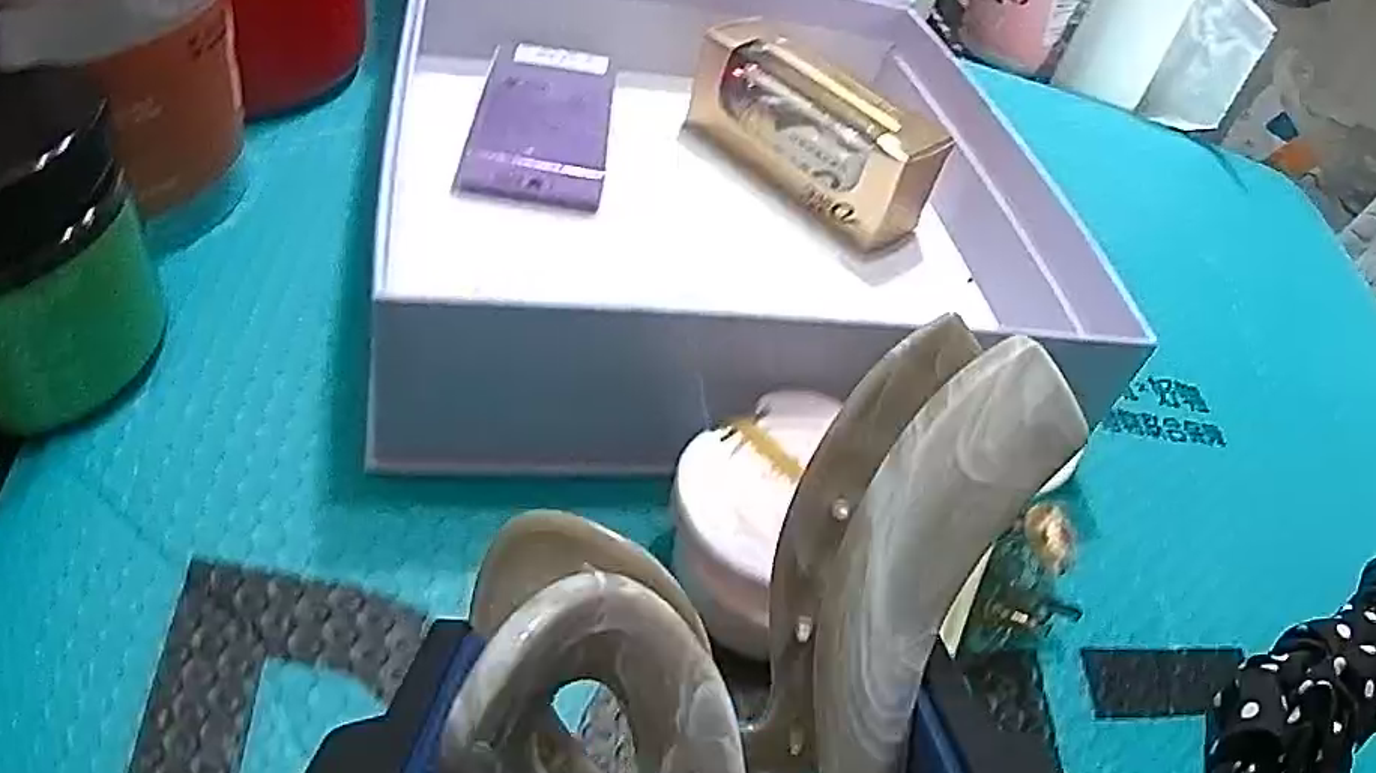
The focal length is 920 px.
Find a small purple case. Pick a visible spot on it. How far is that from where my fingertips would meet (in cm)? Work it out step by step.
Where the fingertips would meet: pixel (671, 642), depth ≈ 13.1 cm
Small purple case: pixel (534, 123), depth ≈ 32.2 cm
Forward = object depth − fingertip depth = 32.2 − 13.1 = 19.1 cm
Right of the fingertips ≈ -5.0 cm
Down from the fingertips ≈ -13.6 cm
Straight-line distance = √(forward² + right² + down²) = √(19.1² + (-5.0)² + (-13.6)²) = 24.0 cm
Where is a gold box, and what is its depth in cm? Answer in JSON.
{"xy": [819, 135], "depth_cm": 32.9}
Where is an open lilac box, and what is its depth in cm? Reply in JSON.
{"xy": [531, 378], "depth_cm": 21.5}
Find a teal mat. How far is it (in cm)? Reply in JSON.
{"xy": [230, 439], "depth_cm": 22.4}
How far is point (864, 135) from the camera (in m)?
0.317
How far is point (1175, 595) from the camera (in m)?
0.262
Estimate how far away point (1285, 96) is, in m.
1.743
